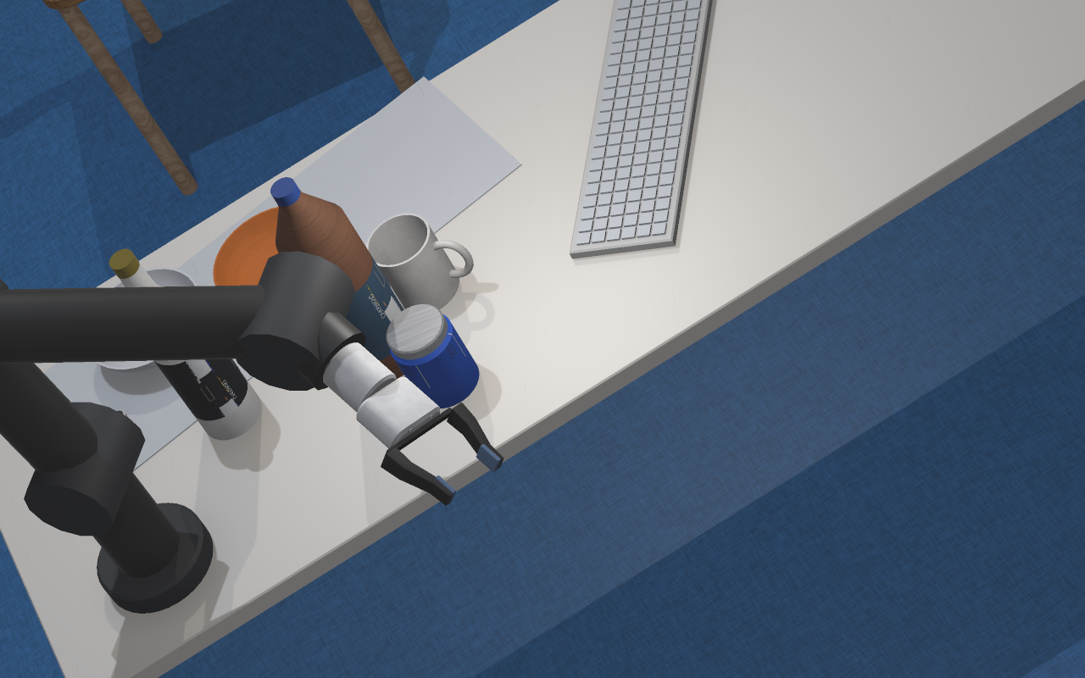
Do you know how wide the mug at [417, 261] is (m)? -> Around 0.08 meters.
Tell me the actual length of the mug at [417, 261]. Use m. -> Around 0.12 meters.
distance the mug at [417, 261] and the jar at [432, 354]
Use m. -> Around 0.16 meters.
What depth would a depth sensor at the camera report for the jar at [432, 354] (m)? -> Around 3.74 meters.
